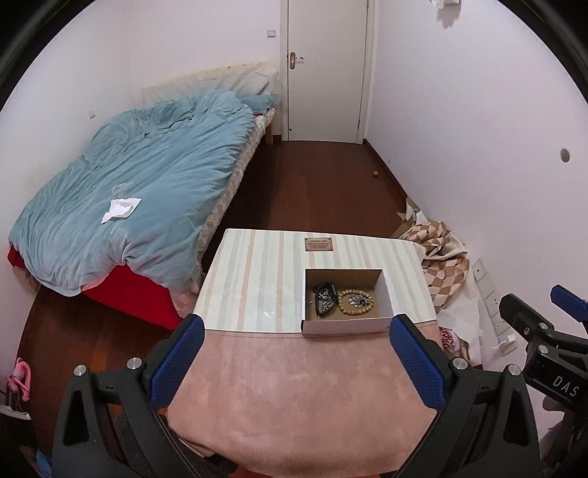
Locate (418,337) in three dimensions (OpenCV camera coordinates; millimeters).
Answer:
(54, 39, 84)

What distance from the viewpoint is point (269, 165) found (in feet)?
6.210

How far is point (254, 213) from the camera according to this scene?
4.620ft

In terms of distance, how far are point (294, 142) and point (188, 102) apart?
123.4 centimetres

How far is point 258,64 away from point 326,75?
0.694 meters

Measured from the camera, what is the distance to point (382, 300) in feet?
1.476

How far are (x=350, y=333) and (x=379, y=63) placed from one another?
2316mm

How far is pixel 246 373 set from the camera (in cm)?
37.5

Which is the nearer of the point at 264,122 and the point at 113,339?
the point at 113,339

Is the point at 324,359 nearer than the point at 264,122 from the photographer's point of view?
Yes

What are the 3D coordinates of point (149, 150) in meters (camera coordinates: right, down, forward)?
(-0.788, -0.533, 0.943)

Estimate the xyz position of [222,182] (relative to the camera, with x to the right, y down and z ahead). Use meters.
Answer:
(-0.252, -0.231, 0.723)

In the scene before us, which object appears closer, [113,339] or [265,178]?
[113,339]

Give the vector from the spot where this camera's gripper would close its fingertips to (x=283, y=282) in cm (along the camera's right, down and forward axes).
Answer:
(-2.7, 4.3, 39.4)

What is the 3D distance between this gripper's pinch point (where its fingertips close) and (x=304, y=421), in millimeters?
324

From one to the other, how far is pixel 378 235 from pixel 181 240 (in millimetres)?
1105

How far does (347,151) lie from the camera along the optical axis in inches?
85.02

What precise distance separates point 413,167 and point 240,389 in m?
1.573

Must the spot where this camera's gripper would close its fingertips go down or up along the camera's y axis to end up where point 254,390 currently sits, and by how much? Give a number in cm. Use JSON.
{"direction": "down", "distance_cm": 22.4}

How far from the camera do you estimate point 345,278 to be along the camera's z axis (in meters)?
0.482

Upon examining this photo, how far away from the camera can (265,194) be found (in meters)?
1.561

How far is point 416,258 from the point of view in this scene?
57.7 cm

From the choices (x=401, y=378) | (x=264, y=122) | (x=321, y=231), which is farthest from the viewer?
(x=264, y=122)

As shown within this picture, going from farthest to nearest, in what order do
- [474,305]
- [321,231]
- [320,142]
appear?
[320,142], [321,231], [474,305]

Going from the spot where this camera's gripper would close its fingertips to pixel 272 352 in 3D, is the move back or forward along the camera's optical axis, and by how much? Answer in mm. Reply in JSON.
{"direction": "forward", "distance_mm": 278}

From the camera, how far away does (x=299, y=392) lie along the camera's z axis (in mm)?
353

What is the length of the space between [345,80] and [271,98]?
2.666 ft
